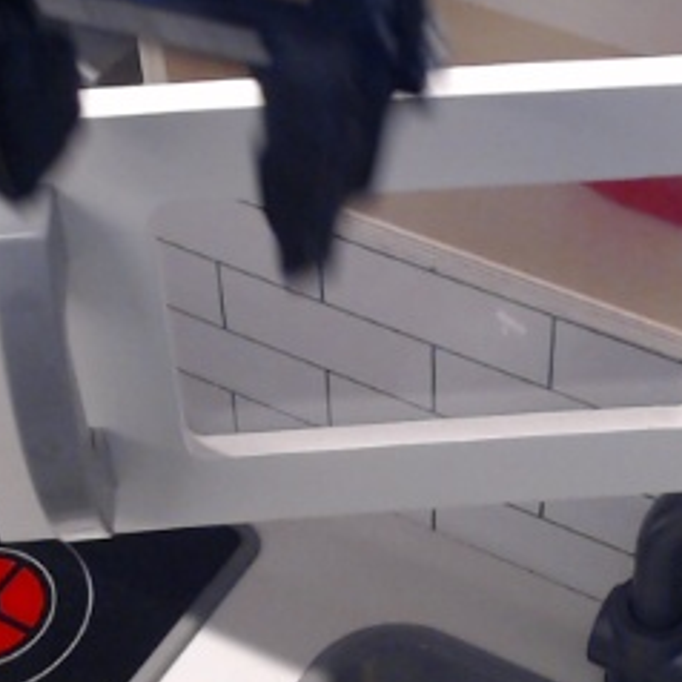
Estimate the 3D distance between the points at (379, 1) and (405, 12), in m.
0.010
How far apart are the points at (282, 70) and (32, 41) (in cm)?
6.5
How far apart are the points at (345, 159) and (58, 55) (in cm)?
7.1
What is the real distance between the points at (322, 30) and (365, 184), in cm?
4.9
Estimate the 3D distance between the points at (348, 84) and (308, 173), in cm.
1.8
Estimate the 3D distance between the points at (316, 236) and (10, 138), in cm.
6.1
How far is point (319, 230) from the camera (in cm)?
29.2
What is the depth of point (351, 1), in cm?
26.5
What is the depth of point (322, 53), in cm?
26.3
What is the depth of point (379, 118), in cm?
29.9
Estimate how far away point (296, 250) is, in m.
0.297
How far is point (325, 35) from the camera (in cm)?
26.5
